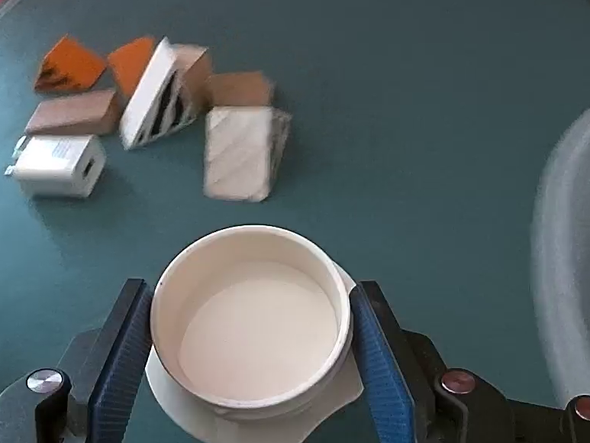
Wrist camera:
To place the brown block at x=92, y=113 at the white block at x=245, y=140, the robot would have to move it horizontally to the right in the image.
Along the image's vertical axis, the white block at x=245, y=140 is displaced from the white round cup in this direction: up.
Which way the white round cup moves to reach the brown block at x=92, y=113, left or right in the image: left.
